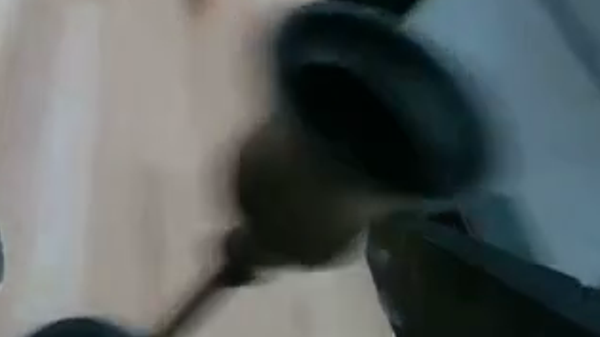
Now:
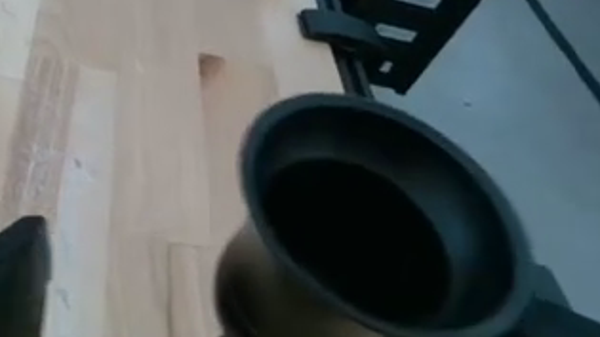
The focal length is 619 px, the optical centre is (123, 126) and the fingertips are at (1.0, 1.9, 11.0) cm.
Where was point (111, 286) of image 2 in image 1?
[93, 209]
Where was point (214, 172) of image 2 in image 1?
[197, 104]
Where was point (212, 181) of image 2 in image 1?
[195, 113]
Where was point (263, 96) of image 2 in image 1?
[250, 34]
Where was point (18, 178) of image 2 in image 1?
[5, 106]
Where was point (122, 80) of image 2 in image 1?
[109, 17]
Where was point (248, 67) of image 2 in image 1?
[236, 6]
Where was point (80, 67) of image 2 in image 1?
[67, 3]
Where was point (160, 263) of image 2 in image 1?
[141, 188]
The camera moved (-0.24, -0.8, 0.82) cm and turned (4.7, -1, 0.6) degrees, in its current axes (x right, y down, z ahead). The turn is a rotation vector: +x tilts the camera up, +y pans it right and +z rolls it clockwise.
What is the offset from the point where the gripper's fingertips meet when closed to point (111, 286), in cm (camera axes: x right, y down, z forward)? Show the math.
In image 1: (93, 209)
Lens distortion: small
Corrected for the turn = (93, 209) rotated by (-4.7, 1, -0.6) degrees = (105, 262)
Shift in y = 262 - 286 = -24 px
Pixels from centre = 262 - 126 = 136 px
Depth = (focal length * move down - pixels from centre * move ahead) / shift = (619 * (-0.8) - 136 * 0.82) / (-24) = (-495.2 - 111.52) / (-24) = -606.72 / (-24) = 25.3 cm
Right of the camera = (x - centre x) * depth / focal length = (111 - 123) * 25.3 / 619 = -0.5 cm
Down from the camera = (y - centre y) * depth / focal length = (286 - 126) * 25.3 / 619 = 6.5 cm
From the fingertips = (right, down, depth) - fingertips = (-0.5, 6.5, 25.3) - (1.0, 1.9, 11.0) = (-1.5, 4.6, 14.3) cm
Would the fingertips close on that exact spot? no
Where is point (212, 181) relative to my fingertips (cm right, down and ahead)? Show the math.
In image 1: (195, 113)
Lens distortion: small
Corrected for the turn = (195, 113) rotated by (-4.7, 1, -0.6) degrees = (206, 163)
Shift in y = 163 - 181 = -18 px
Pixels from centre = 163 - 126 = 37 px
Depth = (focal length * move down - pixels from centre * move ahead) / shift = (619 * (-0.8) - 37 * 0.82) / (-18) = (-495.2 - 30.34) / (-18) = -525.54 / (-18) = 29.2 cm
Right of the camera = (x - centre x) * depth / focal length = (212 - 123) * 29.2 / 619 = 4.2 cm
Down from the camera = (y - centre y) * depth / focal length = (181 - 126) * 29.2 / 619 = 2.6 cm
From the fingertips = (right, down, depth) - fingertips = (4.2, 2.6, 29.2) - (1.0, 1.9, 11.0) = (3.2, 0.7, 18.2) cm
Would the fingertips close on that exact spot? no
